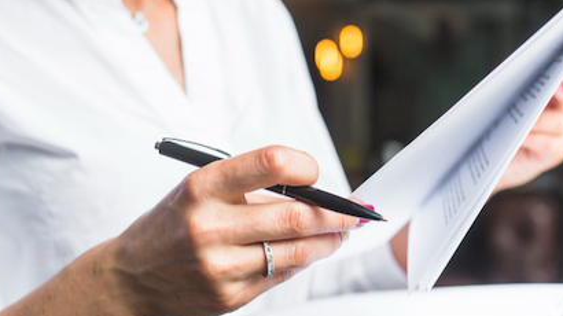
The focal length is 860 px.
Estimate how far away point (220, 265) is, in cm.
47.6
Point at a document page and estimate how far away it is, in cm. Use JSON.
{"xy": [495, 121], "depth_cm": 53.5}
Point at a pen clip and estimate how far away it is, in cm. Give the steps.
Pixel: (194, 146)
Opposite edges: (155, 143), (231, 154)
Size in pixels = √((231 - 155)² + (154 - 143)²) = 77 px
True size ≈ 4.5 cm
Depth = focal length · true size / size in pixels = 860 · 4.5 / 77 = 50.3 cm
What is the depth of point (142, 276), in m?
0.495
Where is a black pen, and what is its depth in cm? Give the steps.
Pixel: (298, 194)
Opposite edges: (155, 144), (383, 219)
Size in pixels = √((383 - 155)² + (219 - 144)²) = 240 px
True size ≈ 14.0 cm
Depth = focal length · true size / size in pixels = 860 · 14.0 / 240 = 50.2 cm
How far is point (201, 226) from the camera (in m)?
0.464
